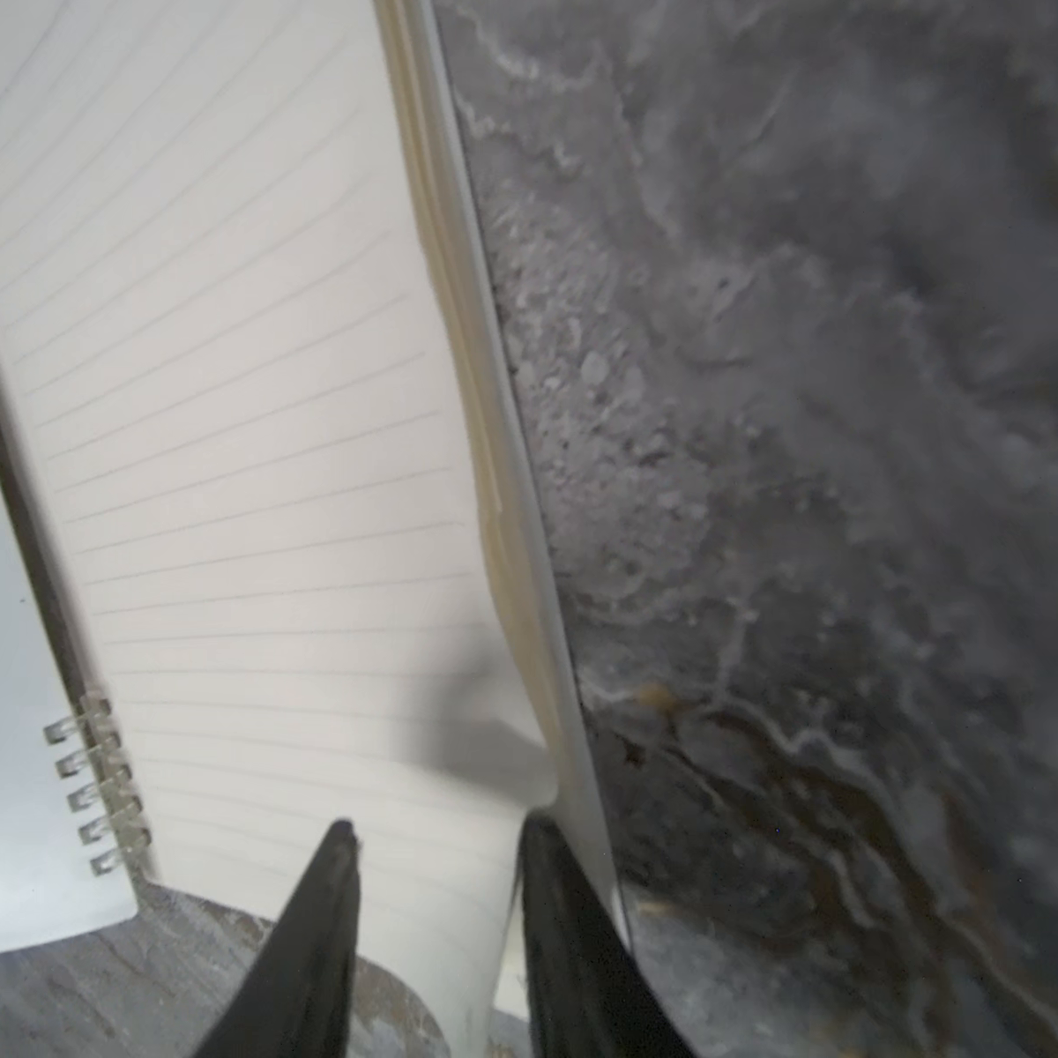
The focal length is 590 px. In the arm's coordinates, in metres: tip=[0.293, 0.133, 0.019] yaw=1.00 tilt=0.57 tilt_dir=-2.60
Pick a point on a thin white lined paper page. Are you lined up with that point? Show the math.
Thin white lined paper page: at (174, 170)
Where the gripper would land: (487, 805)
Offset right in the picture: about -0.058 m
Offset up in the picture: about 0.103 m
Picture right, in the arm's axes = (cos(yaw), sin(yaw)) = (cos(1.00), sin(1.00)) = (0.540, 0.841)
Picture up, in the arm's axes = (-sin(yaw), cos(yaw)) = (-0.841, 0.540)
Move = offset right * picture right + offset up * picture up = -0.058 * (0.540, 0.841) + 0.103 * (-0.841, 0.540) = (-0.118, 0.007) m
Target = tip + move = (0.293, 0.133) + (-0.118, 0.007) = (0.175, 0.140) m
Distance to move = sqrt((-0.118)^2 + 0.007^2) = 0.118 m
Lined up (within 0.02 m)? 0.118 >= 0.02, so no
